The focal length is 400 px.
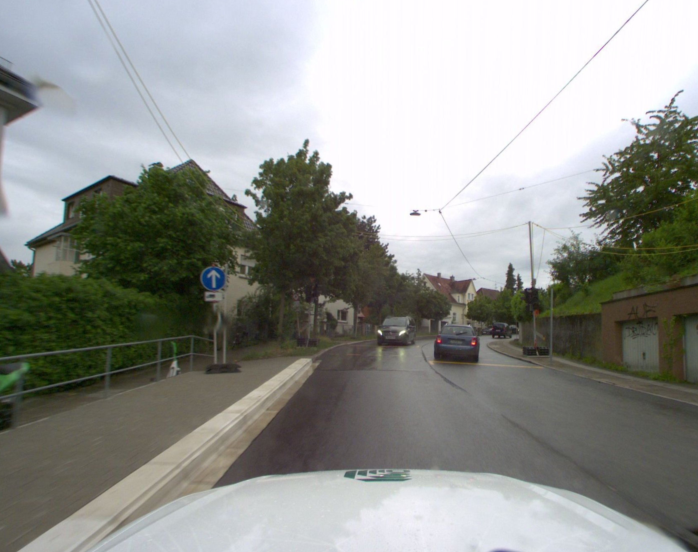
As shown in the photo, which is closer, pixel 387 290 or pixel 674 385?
pixel 674 385

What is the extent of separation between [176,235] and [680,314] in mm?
16815

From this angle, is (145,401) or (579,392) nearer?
(145,401)

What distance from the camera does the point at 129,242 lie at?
49.1 feet

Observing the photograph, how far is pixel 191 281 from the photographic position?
1708cm

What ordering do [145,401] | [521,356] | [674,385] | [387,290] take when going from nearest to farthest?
[145,401] → [674,385] → [521,356] → [387,290]

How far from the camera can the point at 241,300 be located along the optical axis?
25.3 m

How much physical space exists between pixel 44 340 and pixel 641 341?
16718mm

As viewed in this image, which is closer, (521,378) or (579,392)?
(579,392)

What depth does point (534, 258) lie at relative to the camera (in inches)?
706

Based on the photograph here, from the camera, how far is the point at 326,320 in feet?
136

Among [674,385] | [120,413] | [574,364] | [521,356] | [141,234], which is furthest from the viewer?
[521,356]

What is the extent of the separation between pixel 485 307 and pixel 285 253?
5399 cm

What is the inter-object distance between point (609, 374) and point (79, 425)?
13.5 metres

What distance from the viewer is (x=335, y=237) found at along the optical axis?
16.1 meters

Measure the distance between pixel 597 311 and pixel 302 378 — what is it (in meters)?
12.8

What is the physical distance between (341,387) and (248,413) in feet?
10.5

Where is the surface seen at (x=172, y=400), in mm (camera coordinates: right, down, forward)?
(-2771, 1958, 6388)

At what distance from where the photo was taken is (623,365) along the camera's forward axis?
1361 centimetres

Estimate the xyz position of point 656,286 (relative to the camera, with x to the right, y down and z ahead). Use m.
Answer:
(10.00, 0.33, 12.59)

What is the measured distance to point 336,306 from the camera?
42.9 m

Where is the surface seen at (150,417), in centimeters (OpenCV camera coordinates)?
(-259, 184, 531)

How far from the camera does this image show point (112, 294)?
10.6 metres
